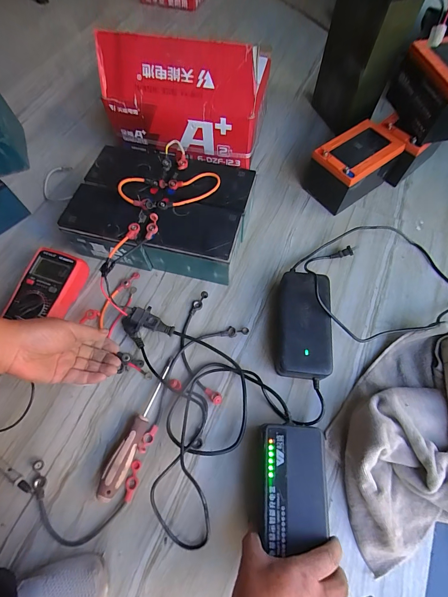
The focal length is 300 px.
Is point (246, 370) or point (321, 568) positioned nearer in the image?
point (321, 568)

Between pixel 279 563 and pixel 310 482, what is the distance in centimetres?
9.2

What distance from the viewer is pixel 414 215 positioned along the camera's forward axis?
0.614 metres

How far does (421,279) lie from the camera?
55.2cm

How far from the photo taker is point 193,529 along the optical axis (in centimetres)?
40.0

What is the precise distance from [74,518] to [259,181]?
0.663 metres

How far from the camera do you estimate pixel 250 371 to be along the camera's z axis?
474 mm

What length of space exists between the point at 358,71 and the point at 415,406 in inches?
24.87

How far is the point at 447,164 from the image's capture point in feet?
2.193

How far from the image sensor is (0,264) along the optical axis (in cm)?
57.9

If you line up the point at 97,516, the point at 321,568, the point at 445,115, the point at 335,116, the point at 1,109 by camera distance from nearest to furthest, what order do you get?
1. the point at 321,568
2. the point at 97,516
3. the point at 445,115
4. the point at 1,109
5. the point at 335,116

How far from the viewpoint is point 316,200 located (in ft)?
2.042

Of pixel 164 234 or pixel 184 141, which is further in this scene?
pixel 184 141

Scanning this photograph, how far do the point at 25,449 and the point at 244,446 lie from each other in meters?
0.324

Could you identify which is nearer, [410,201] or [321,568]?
[321,568]

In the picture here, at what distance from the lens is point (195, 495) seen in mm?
417

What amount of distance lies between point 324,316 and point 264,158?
0.409 meters

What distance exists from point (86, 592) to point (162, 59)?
0.775m

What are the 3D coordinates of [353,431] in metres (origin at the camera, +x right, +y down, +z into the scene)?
(0.184, 0.189, 0.422)

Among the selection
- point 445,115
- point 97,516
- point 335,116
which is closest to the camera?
point 97,516

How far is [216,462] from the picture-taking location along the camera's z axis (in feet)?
1.422

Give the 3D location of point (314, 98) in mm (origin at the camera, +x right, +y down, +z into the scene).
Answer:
(226, -498, 742)

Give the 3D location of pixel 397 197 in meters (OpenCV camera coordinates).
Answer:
(0.366, -0.214, 0.629)
